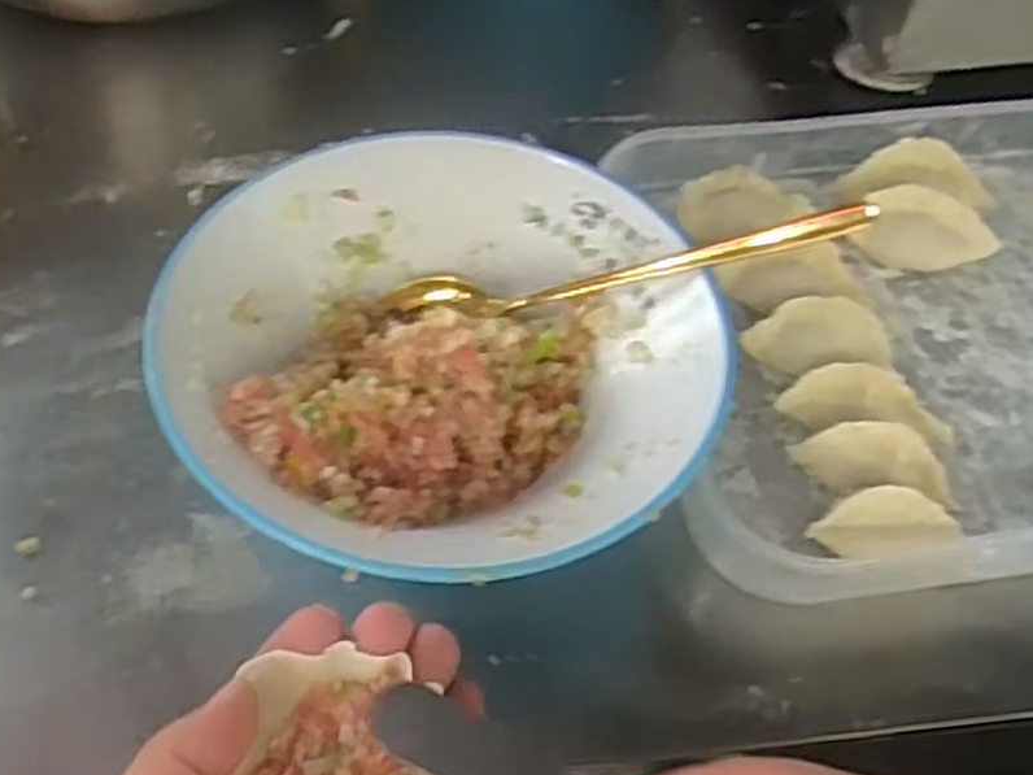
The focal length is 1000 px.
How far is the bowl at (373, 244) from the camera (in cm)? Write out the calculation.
Endpoints: (142, 358), (734, 358)
Actual size ~ 22.1 cm
Size in the image = 734 - 142 = 592 px
Distance = focal length * actual size / size in the image = 1000 * 22.1 / 592 = 37.3 cm
